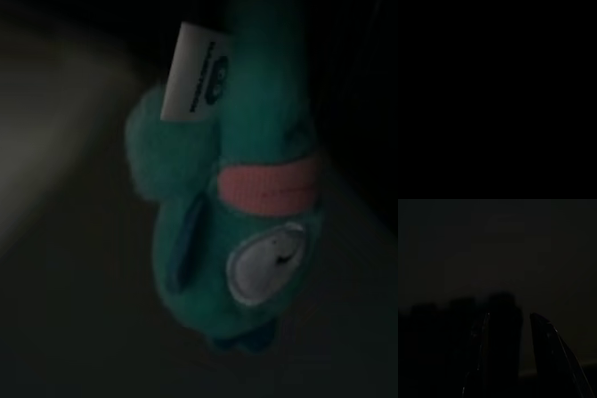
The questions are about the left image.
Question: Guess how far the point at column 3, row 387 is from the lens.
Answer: Approximately 161 mm.

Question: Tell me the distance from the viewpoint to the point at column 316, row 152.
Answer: Its depth is about 100 mm.

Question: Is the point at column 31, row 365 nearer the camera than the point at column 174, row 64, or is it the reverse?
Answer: The point at column 174, row 64 is closest.

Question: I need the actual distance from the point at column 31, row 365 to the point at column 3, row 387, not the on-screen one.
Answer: roughly 14 mm

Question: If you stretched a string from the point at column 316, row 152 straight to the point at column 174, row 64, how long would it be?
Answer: Around 47 mm, point to point.

